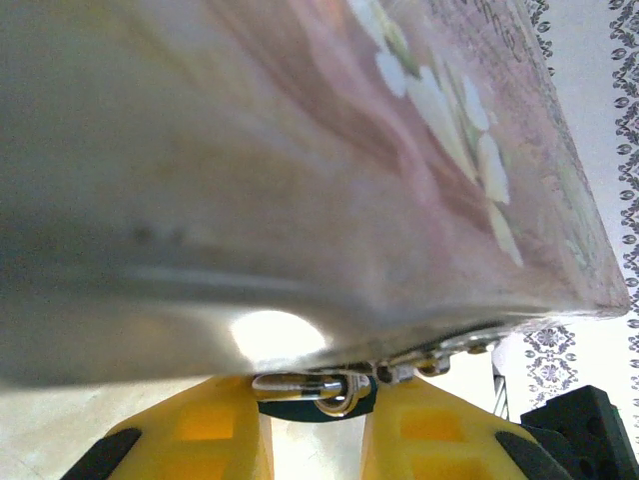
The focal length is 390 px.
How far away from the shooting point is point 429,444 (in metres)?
0.059

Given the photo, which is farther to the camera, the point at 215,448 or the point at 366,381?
the point at 366,381

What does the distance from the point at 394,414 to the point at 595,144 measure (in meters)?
0.601

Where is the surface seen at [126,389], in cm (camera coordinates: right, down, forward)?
(-6.8, 5.3, 14.2)

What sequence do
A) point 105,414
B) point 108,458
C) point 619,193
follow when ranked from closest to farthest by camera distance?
point 108,458 < point 105,414 < point 619,193

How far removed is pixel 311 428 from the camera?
227 mm

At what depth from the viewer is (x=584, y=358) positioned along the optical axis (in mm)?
581

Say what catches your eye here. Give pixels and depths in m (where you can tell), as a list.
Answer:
- padlock (305,386): 0.075 m
- pink tin box (300,181)

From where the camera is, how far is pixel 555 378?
609 mm

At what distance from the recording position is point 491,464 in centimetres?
5.5

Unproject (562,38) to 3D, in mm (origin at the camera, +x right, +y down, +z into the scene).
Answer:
(333, -272, 517)

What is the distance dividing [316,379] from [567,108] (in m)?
0.609

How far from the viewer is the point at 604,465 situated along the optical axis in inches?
5.79

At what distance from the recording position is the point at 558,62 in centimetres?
52.4

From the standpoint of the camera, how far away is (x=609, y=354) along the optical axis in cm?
56.2

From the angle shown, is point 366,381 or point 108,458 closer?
point 108,458

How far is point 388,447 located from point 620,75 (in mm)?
624

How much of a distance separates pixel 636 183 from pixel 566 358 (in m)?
0.271
